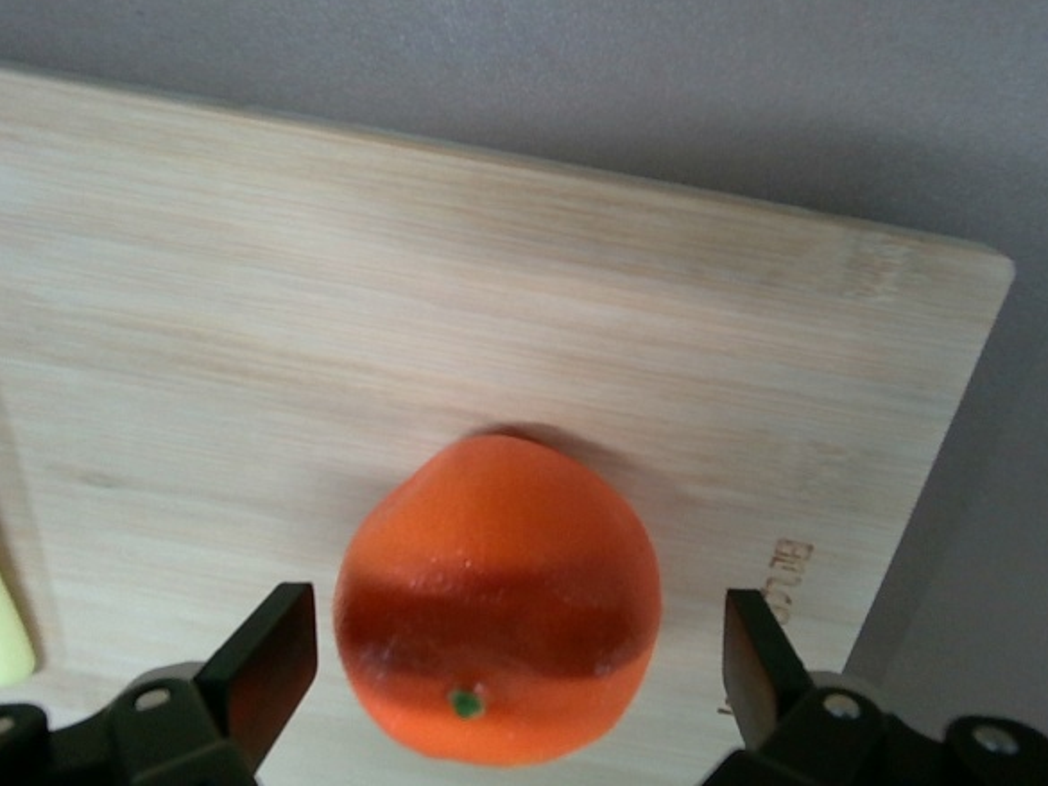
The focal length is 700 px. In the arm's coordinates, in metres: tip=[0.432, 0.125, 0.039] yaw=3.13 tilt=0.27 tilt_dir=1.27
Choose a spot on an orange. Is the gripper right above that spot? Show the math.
Orange: at (500, 602)
Where the gripper would land: (520, 626)
Error right in the picture: about 0.000 m
Error up in the picture: about 0.023 m
Picture right, in the arm's axes = (cos(yaw), sin(yaw)) = (cos(3.13), sin(3.13)) = (-1.000, 0.012)
Picture up, in the arm's axes = (-sin(yaw), cos(yaw)) = (-0.012, -1.000)
Move = error right * picture right + error up * picture up = 0.000 * (-1.000, 0.012) + 0.023 * (-0.012, -1.000) = (0.000, -0.023) m
New position = tip + move = (0.432, 0.125) + (0.000, -0.023) = (0.432, 0.102) m
Length of the move = sqrt(0.000^2 + (-0.023)^2) = 0.023 m
Lined up (within 0.02 m)? 0.023 >= 0.02, so no
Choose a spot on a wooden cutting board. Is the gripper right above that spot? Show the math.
Wooden cutting board: at (249, 312)
Where the gripper would land: (520, 626)
Error right in the picture: about -0.070 m
Error up in the picture: about 0.069 m
Picture right, in the arm's axes = (cos(yaw), sin(yaw)) = (cos(3.13), sin(3.13)) = (-1.000, 0.012)
Picture up, in the arm's axes = (-sin(yaw), cos(yaw)) = (-0.012, -1.000)
Move = error right * picture right + error up * picture up = -0.070 * (-1.000, 0.012) + 0.069 * (-0.012, -1.000) = (0.069, -0.070) m
New position = tip + move = (0.432, 0.125) + (0.069, -0.070) = (0.501, 0.055) m
Length of the move = sqrt(0.069^2 + (-0.070)^2) = 0.098 m
Lined up (within 0.02 m)? 0.098 >= 0.02, so no
